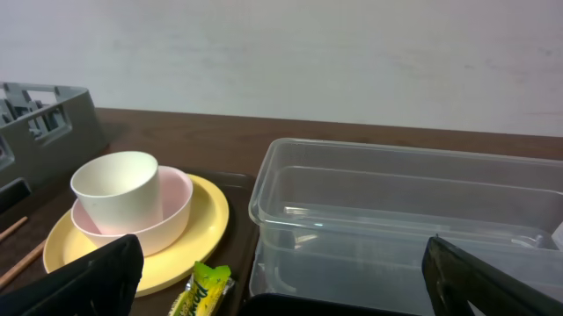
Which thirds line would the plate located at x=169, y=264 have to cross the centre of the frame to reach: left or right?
Right.
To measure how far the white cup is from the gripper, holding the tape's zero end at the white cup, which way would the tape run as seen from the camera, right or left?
Right.
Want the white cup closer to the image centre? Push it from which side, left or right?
Left.
